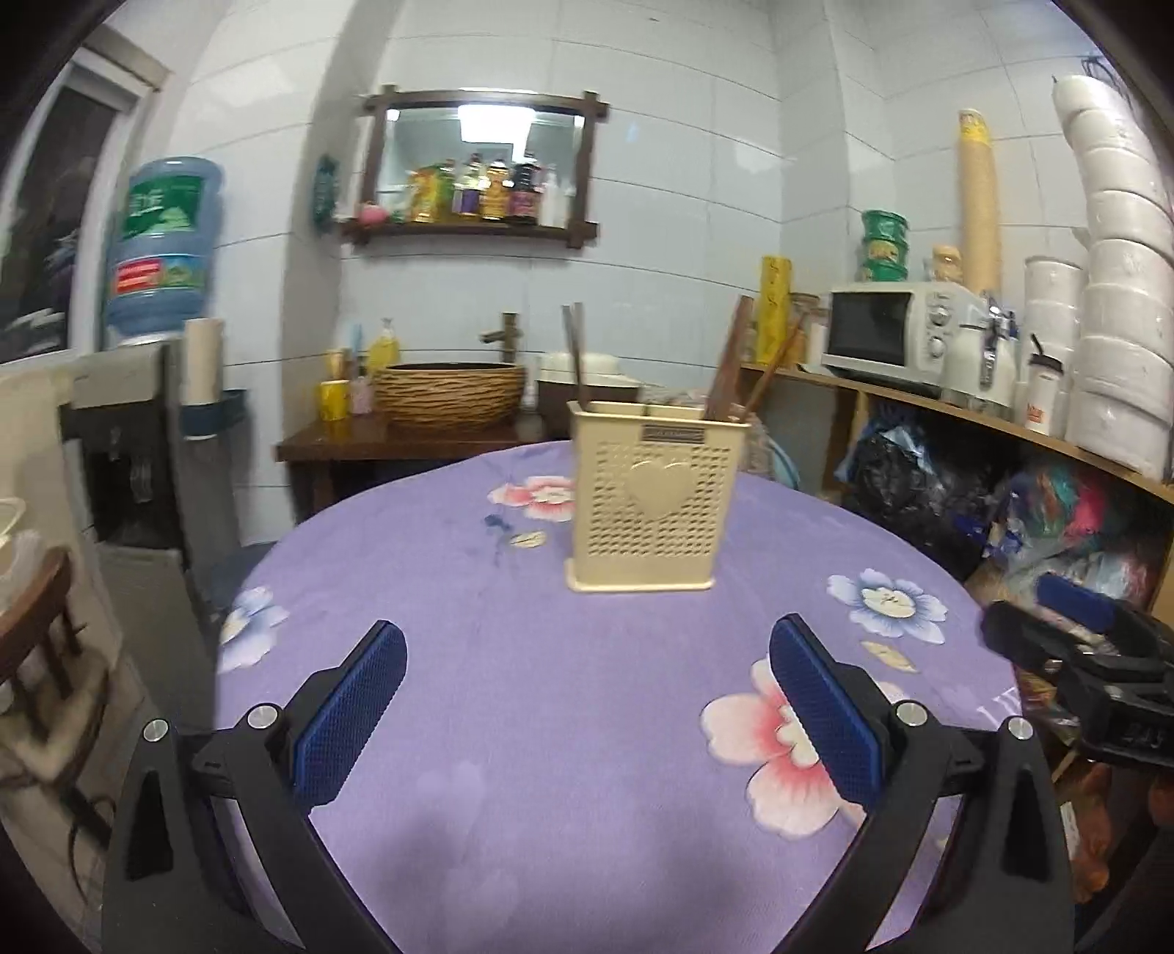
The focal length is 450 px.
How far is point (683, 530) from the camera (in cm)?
37.5
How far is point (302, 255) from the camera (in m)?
0.814
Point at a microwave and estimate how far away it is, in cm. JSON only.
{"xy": [892, 337], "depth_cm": 84.8}
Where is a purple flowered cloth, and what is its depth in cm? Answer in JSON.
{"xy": [573, 734], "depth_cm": 23.1}
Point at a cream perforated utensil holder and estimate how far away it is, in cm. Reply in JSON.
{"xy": [644, 499], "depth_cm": 35.7}
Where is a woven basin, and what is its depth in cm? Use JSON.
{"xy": [448, 392], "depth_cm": 89.2}
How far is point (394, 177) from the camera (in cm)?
103.9
